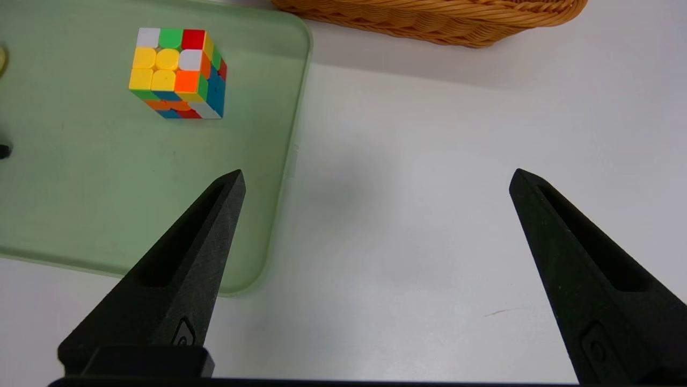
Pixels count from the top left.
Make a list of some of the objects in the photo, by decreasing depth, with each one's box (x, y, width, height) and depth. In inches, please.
green tray: [0, 0, 311, 296], 12.4 in
rubik's cube: [129, 27, 98, 92], 10.8 in

